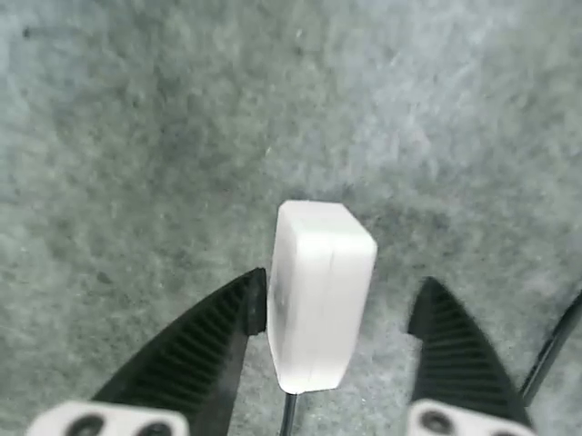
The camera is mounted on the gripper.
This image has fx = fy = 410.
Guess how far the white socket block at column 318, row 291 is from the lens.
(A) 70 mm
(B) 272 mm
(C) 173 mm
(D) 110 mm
D
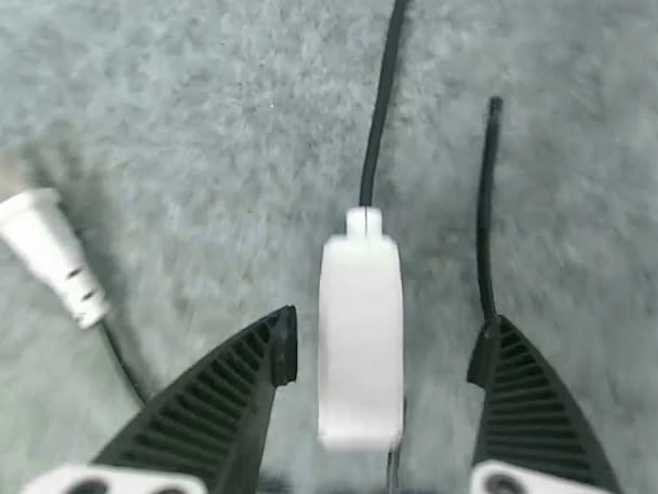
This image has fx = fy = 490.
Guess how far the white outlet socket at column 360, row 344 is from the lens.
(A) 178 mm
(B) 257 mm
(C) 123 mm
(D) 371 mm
C
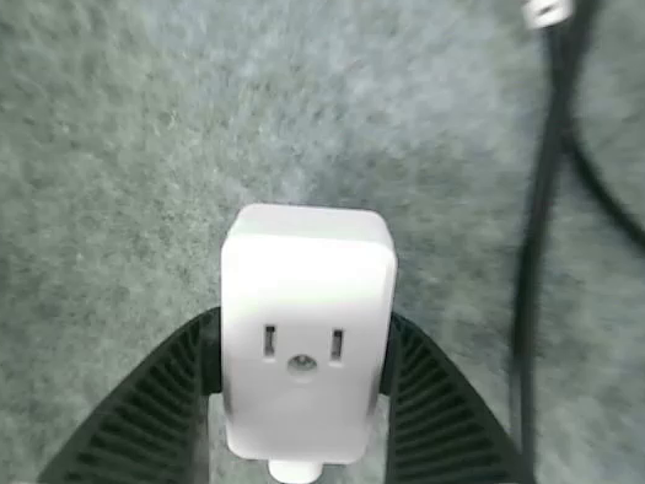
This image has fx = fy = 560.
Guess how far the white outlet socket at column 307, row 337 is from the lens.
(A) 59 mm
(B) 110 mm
B
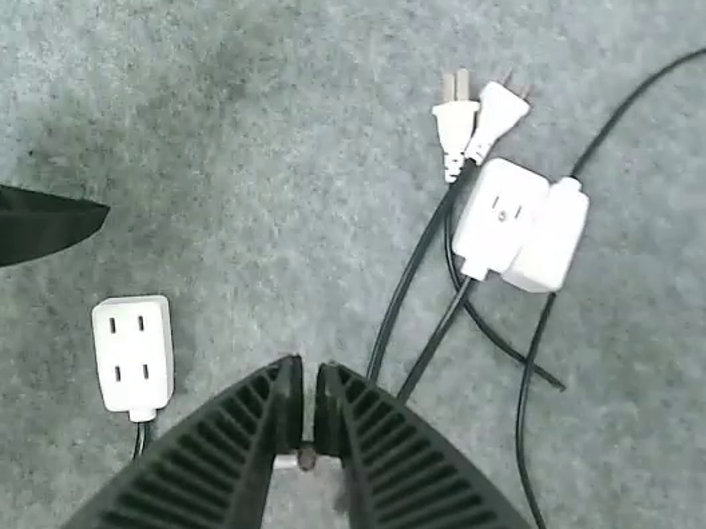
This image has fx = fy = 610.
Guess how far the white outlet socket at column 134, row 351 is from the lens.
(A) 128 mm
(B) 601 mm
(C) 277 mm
C
